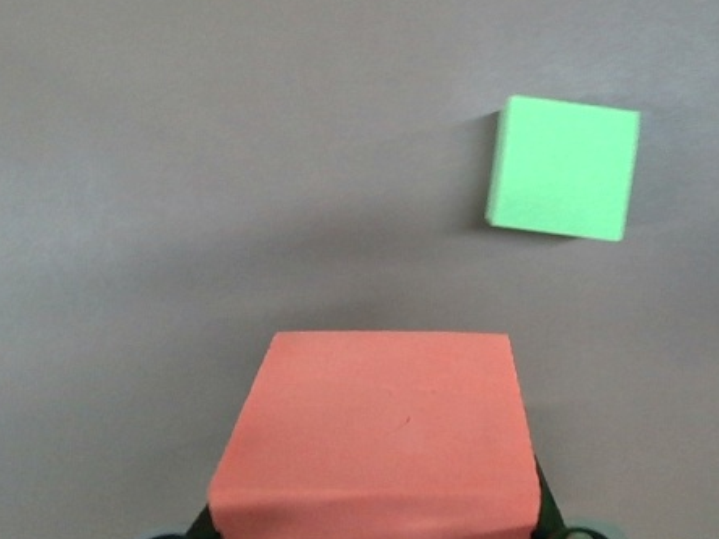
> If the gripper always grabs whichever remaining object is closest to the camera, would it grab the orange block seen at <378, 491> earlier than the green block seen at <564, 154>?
yes
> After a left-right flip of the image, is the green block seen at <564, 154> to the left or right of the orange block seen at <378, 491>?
left
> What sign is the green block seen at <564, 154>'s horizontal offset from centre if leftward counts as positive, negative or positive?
negative
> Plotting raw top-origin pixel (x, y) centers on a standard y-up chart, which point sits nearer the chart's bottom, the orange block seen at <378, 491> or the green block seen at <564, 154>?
the green block
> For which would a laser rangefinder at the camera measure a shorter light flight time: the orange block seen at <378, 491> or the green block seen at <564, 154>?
the orange block
